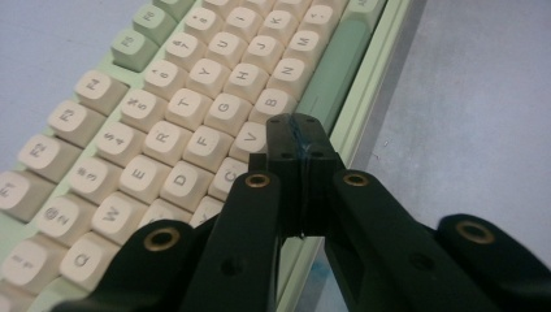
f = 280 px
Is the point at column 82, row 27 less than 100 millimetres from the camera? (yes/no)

no

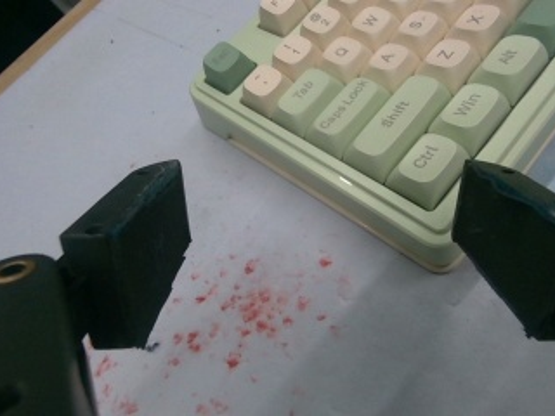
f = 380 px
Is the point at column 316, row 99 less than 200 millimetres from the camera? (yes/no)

yes

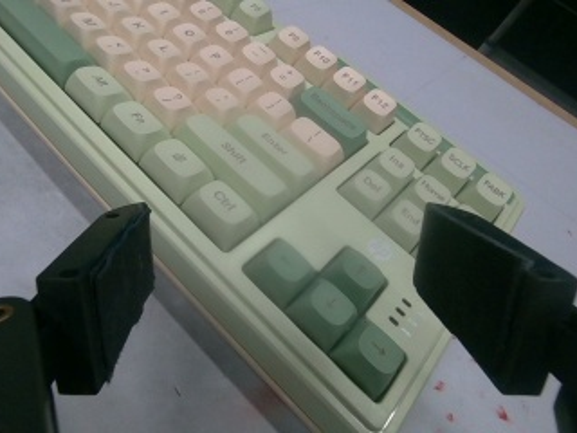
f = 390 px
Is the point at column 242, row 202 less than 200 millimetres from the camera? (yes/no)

yes

